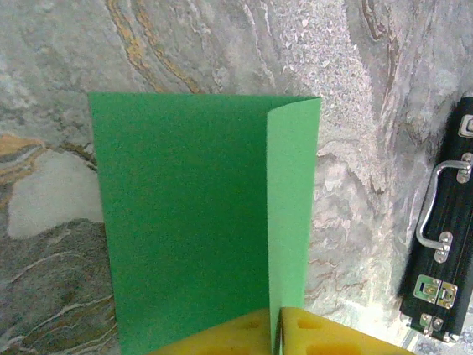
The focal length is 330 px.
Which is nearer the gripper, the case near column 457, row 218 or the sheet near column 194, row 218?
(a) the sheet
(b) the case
a
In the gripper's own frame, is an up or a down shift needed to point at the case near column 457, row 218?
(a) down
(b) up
a
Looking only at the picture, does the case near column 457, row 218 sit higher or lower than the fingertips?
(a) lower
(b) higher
b
